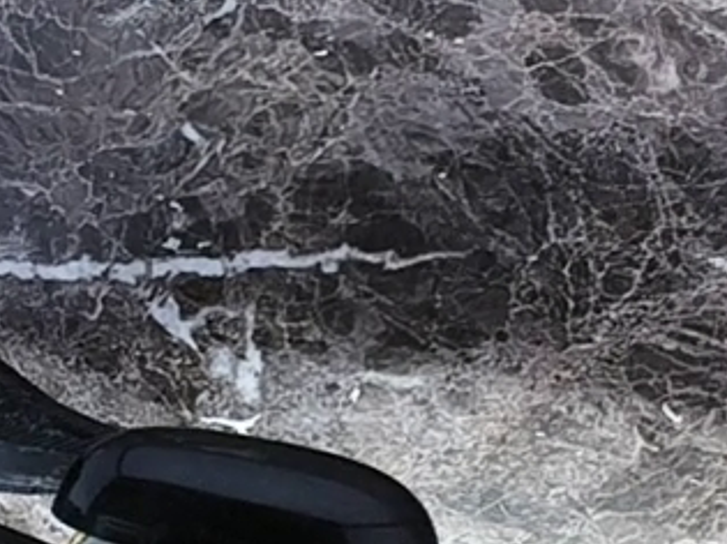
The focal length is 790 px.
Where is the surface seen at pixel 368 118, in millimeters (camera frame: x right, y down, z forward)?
(2, -43, 217)

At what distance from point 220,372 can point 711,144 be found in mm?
150

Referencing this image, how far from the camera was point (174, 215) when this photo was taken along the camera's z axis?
0.758 ft

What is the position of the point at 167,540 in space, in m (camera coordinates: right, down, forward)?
(-0.026, 0.037, 0.101)

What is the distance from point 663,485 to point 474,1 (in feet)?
0.46

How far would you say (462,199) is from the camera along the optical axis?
210 millimetres

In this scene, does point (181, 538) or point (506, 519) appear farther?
point (506, 519)

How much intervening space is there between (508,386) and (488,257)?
3.4 cm

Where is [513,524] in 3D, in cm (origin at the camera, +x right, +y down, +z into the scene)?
(4.1, 6.7, 20.3)

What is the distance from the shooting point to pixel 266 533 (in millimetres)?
100

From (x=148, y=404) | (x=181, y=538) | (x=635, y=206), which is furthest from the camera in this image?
(x=148, y=404)

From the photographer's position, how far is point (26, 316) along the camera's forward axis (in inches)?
9.55

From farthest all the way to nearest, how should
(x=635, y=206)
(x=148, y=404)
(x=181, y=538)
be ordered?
(x=148, y=404) → (x=635, y=206) → (x=181, y=538)

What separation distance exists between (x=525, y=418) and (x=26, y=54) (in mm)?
200

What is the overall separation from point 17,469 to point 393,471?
11.8 centimetres

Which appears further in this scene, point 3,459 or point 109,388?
point 109,388

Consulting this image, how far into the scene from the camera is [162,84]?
23.4 cm

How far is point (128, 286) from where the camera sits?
0.23 m

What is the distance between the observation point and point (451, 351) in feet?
0.69

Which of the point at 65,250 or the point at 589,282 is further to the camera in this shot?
the point at 65,250

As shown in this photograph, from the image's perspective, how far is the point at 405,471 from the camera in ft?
0.69

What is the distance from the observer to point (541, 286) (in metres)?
0.20

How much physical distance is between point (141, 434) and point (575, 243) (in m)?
0.14
